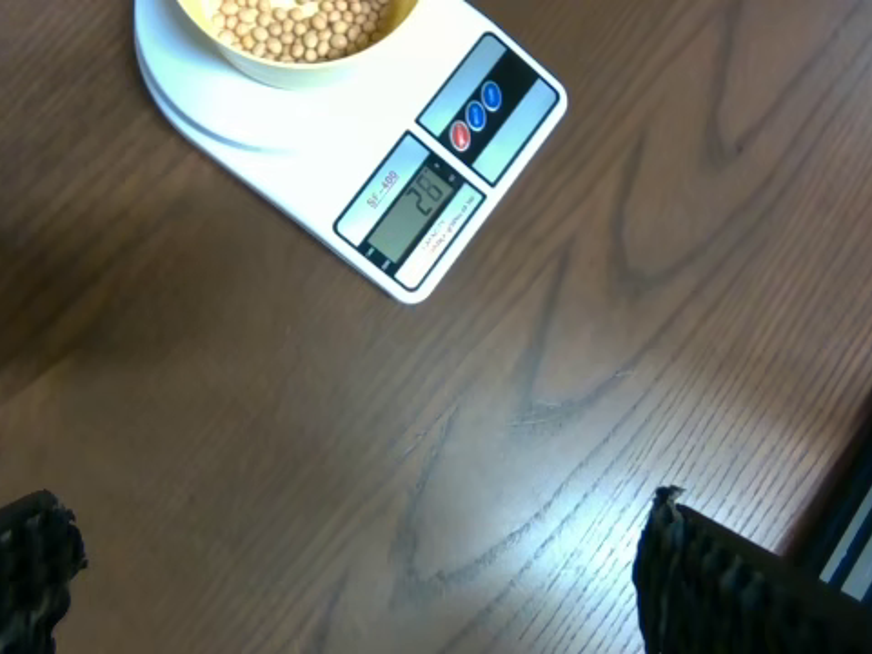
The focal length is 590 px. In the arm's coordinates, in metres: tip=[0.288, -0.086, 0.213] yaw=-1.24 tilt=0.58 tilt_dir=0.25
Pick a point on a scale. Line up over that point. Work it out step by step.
Scale: at (387, 153)
Going straight down, the gripper lands at: (338, 442)
Offset right in the image: about 0.023 m
Offset up in the image: about 0.150 m
Image right, in the arm's axes = (cos(yaw), sin(yaw)) = (cos(-1.24), sin(-1.24)) = (0.325, -0.946)
Image up, in the arm's axes = (-sin(yaw), cos(yaw)) = (0.946, 0.325)
Move = offset right * image right + offset up * image up = 0.023 * (0.325, -0.946) + 0.150 * (0.946, 0.325) = (0.149, 0.027) m
Goal = tip + move = (0.288, -0.086) + (0.149, 0.027) = (0.437, -0.059) m
Length of the move = sqrt(0.149^2 + 0.027^2) = 0.151 m
Lined up before moving (within 0.02 m)? 0.151 >= 0.02, so no
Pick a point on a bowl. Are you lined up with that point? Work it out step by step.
Bowl: at (287, 75)
Going straight down, the gripper lands at: (338, 442)
Offset right in the image: about -0.026 m
Offset up in the image: about 0.163 m
Image right, in the arm's axes = (cos(yaw), sin(yaw)) = (cos(-1.24), sin(-1.24)) = (0.325, -0.946)
Image up, in the arm's axes = (-sin(yaw), cos(yaw)) = (0.946, 0.325)
Move = offset right * image right + offset up * image up = -0.026 * (0.325, -0.946) + 0.163 * (0.946, 0.325) = (0.146, 0.078) m
Goal = tip + move = (0.288, -0.086) + (0.146, 0.078) = (0.434, -0.008) m
Length of the move = sqrt(0.146^2 + 0.078^2) = 0.166 m
Lined up (within 0.02 m)? 0.166 >= 0.02, so no
